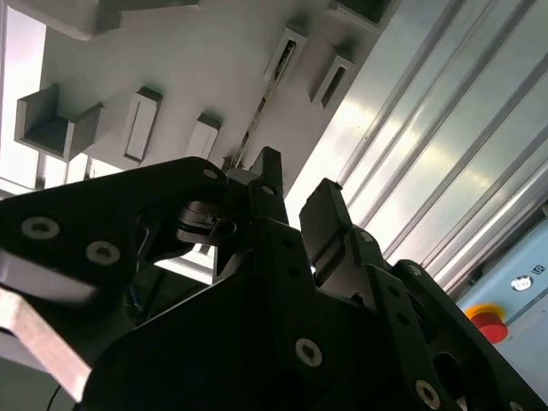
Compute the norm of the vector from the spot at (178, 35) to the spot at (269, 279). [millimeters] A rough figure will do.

Close to 213 millimeters.

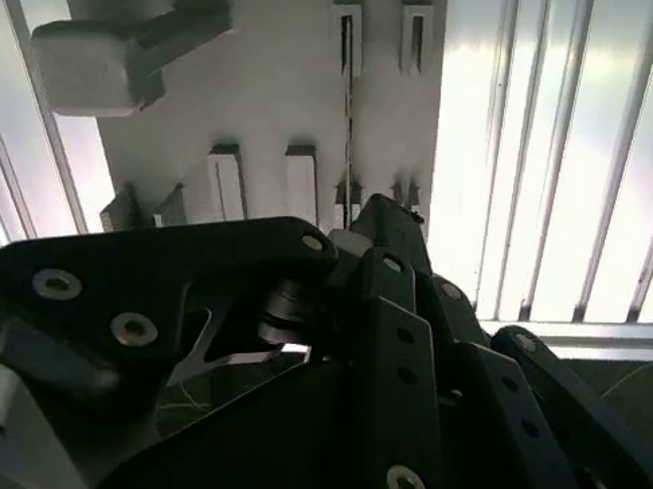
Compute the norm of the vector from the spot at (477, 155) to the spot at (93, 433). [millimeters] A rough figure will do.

Close to 296 millimeters.

